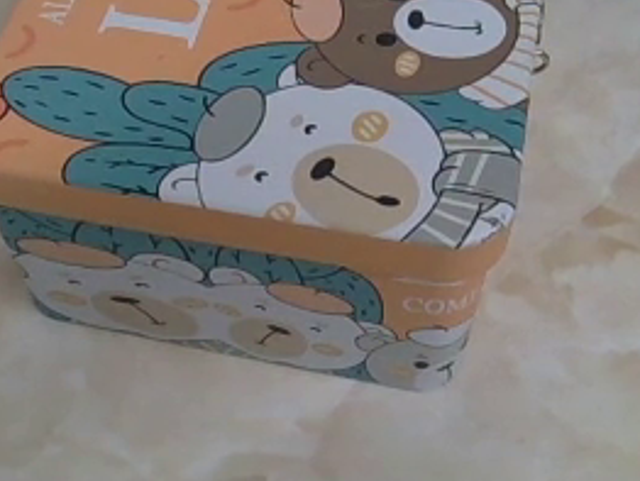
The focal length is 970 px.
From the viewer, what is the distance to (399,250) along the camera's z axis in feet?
0.666

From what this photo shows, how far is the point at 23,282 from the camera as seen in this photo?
278 mm

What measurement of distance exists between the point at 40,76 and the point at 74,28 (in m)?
0.017

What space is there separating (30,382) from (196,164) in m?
0.092

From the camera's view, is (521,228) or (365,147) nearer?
(365,147)

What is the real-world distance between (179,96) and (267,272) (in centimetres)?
4.6

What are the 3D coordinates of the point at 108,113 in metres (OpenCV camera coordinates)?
(-0.049, -0.029, 0.219)

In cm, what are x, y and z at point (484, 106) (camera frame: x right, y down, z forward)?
(3.6, -3.0, 21.9)

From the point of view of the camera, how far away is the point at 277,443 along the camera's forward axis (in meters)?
0.251

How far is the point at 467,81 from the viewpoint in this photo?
223 millimetres

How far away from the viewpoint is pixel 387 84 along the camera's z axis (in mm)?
223

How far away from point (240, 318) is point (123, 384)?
4.2 centimetres

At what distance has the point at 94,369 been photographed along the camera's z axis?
0.861ft

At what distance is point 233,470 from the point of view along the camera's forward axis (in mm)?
246

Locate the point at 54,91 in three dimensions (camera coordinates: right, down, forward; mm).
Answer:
(-62, -35, 222)

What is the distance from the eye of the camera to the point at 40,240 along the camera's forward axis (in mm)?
234

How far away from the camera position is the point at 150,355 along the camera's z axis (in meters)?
0.265

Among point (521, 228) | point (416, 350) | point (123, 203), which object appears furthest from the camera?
point (521, 228)

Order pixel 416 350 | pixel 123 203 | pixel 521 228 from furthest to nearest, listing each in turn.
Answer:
1. pixel 521 228
2. pixel 416 350
3. pixel 123 203

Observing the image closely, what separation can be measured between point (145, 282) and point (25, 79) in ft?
0.189

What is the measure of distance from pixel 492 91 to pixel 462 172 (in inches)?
0.97

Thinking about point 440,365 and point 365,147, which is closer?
point 365,147
